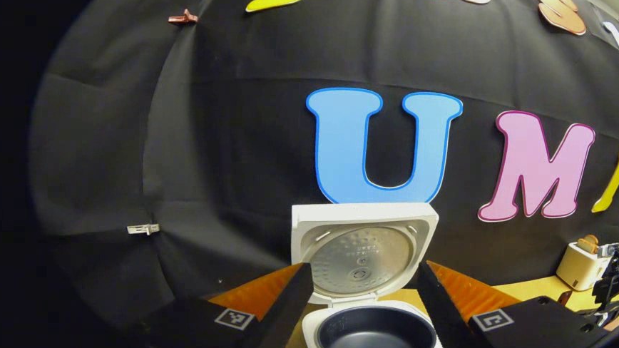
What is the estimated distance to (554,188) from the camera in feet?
1.032

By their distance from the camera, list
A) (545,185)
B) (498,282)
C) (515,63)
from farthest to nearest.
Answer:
(498,282) > (545,185) > (515,63)

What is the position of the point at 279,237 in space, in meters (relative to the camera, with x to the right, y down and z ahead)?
(-0.090, 0.196, 0.608)

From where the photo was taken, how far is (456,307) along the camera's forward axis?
0.235 ft

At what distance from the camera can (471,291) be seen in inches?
3.19

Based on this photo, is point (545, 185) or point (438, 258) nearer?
point (545, 185)

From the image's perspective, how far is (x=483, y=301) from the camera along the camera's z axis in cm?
6.8

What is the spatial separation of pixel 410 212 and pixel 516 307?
28.4 centimetres

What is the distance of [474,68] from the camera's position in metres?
0.343

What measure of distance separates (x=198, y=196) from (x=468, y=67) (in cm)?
80.0

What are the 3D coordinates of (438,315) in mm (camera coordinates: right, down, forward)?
(59, 85, 81)

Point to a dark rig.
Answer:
(610, 293)

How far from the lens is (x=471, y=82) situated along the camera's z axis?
353 mm

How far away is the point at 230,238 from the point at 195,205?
6.10 inches

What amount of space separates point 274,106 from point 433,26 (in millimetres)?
433

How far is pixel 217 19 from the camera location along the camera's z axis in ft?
1.754

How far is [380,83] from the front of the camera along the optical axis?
0.423 m

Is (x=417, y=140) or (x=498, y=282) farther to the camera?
(x=498, y=282)
